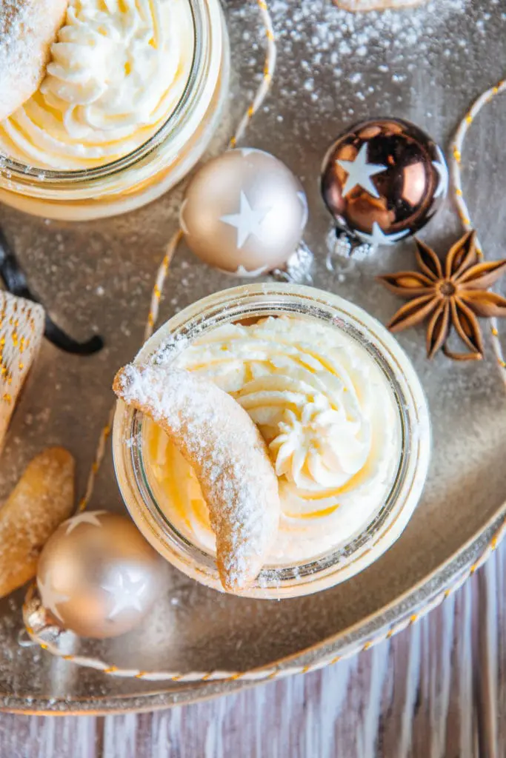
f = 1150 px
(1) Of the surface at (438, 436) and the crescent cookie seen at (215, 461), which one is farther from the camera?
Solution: The surface at (438, 436).
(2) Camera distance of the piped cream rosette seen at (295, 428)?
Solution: ~11.5 inches.
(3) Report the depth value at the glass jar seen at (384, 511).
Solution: ~12.5 inches.
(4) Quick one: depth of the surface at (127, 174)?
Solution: ~12.8 inches.
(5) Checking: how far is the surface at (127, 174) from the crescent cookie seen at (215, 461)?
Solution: ~3.7 inches.
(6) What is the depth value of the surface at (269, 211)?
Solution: ~13.1 inches.
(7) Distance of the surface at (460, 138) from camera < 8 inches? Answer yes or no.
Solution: No.
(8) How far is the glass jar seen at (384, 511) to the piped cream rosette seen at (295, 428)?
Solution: ~1.7 inches.
